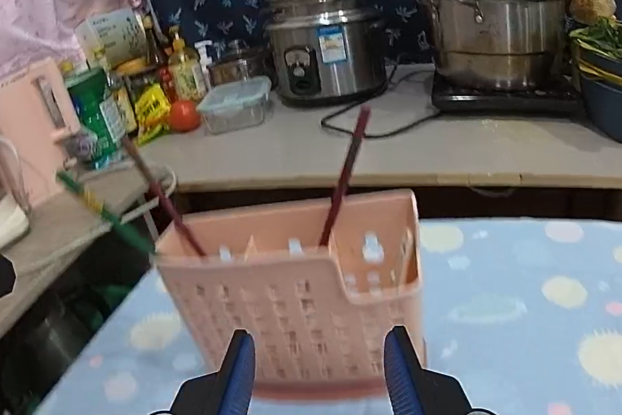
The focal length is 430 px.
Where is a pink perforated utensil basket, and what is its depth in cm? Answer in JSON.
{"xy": [317, 310], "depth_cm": 28.3}
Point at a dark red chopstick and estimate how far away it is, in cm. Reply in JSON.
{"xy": [337, 201], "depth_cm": 30.1}
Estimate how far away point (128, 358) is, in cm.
41.6
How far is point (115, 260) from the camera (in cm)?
79.0
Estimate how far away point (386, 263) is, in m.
0.329
